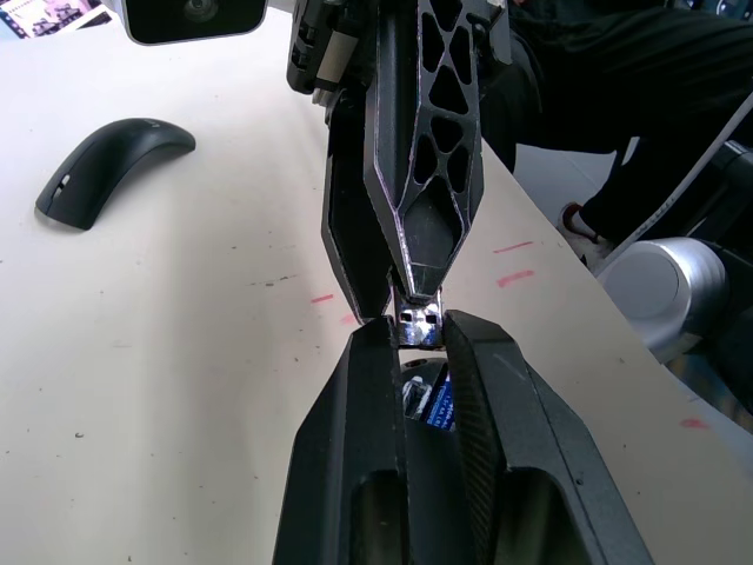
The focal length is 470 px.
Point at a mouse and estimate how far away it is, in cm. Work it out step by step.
Position in the image: (74, 197)
Opposite edges: (45, 215), (168, 122)
Span in the image = √((168 - 45)² + (215 - 122)²) = 154 px
Physical span ≈ 10.0 cm
Distance from the camera = focal length · physical span / span in the image = 470 · 10.0 / 154 = 30.5 cm
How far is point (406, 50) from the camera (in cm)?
10.4
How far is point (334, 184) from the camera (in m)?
0.14
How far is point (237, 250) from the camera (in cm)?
26.5
